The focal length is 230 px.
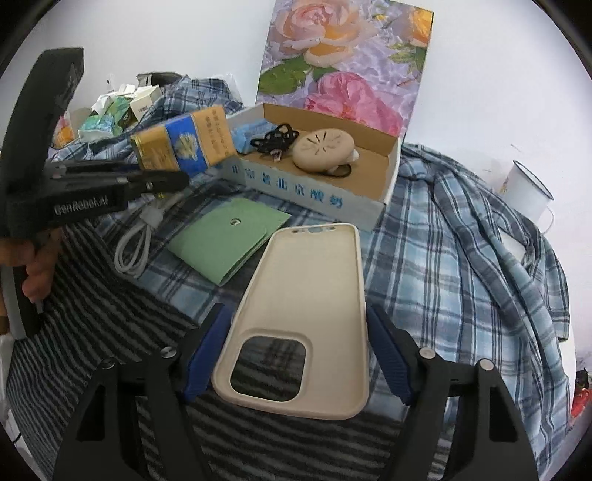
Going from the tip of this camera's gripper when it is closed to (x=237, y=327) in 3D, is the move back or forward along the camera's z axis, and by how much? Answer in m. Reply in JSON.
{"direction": "back", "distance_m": 0.019}

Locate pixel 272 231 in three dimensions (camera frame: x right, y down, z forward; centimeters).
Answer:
(-1.9, -1.3, 19.1)

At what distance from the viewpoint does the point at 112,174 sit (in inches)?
4.06

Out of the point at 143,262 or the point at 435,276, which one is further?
the point at 435,276

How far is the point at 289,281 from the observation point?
0.136 metres

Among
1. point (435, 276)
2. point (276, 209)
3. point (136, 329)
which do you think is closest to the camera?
point (136, 329)

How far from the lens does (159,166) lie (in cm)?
14.6

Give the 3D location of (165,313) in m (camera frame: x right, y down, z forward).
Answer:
(-0.091, 0.046, 0.136)

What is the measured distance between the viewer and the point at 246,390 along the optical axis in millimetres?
110

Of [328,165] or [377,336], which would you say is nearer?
[377,336]

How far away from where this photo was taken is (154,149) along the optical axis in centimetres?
13.7

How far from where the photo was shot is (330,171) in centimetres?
26.3

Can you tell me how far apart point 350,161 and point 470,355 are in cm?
27.1

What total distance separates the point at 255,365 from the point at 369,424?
0.079 m

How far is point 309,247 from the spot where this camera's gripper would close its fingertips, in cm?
4.8

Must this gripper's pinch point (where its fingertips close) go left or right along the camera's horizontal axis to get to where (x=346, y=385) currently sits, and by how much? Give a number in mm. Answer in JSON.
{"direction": "right", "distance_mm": 22}

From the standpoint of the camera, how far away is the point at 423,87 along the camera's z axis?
290 mm

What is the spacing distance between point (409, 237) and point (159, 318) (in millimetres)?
236

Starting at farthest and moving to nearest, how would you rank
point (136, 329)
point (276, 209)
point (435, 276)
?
point (276, 209) → point (435, 276) → point (136, 329)

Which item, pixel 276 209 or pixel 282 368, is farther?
pixel 276 209

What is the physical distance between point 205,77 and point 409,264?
0.627 m

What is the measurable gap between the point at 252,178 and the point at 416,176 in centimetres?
22.5

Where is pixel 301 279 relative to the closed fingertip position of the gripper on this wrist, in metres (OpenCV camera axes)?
(0.002, -0.017, 0.008)

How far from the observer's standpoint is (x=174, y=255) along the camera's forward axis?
181mm

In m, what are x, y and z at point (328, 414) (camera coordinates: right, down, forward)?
(0.014, 0.072, 0.077)

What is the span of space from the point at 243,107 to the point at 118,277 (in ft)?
1.220

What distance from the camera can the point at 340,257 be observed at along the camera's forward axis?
0.149 metres
